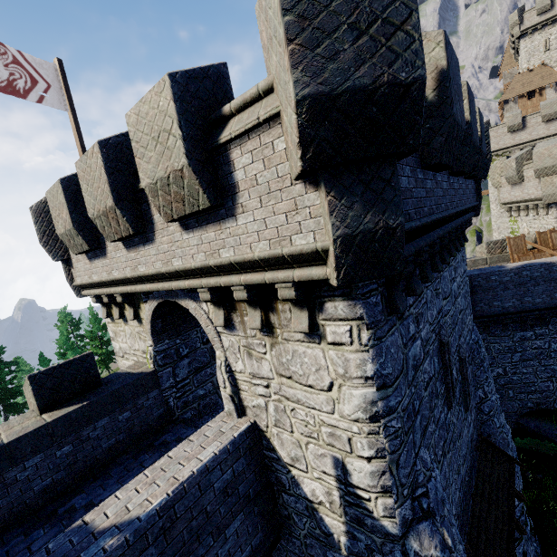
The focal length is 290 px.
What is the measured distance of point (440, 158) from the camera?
14.7 ft

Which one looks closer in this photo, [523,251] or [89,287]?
[89,287]

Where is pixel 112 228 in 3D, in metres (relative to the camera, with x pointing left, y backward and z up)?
(3.55, -6.23, 1.07)

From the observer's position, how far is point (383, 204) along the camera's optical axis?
10.8 ft

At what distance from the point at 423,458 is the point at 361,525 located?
5.12 feet

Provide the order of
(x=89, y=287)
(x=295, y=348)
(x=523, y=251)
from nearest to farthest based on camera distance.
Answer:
(x=295, y=348), (x=89, y=287), (x=523, y=251)

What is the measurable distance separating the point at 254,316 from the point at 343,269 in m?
2.22

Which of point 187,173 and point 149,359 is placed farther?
point 149,359

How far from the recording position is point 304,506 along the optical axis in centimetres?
570

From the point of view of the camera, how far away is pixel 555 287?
627 inches

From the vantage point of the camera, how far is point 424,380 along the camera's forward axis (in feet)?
19.0

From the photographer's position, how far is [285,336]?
4.96m

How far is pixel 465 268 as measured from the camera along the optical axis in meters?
10.9

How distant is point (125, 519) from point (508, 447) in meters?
13.6

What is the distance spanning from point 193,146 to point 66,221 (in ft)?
17.6

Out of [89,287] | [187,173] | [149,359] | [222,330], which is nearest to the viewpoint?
[187,173]

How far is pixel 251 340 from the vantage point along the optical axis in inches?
218

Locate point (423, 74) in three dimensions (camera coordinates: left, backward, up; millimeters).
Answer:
(-1422, -2836, 2001)

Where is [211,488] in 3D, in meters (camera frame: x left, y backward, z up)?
(1.18, -5.11, -3.70)

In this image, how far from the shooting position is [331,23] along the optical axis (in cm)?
269

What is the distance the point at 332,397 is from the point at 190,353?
5.67 meters

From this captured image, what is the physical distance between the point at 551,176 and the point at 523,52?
3720 cm

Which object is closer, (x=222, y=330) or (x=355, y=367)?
(x=355, y=367)
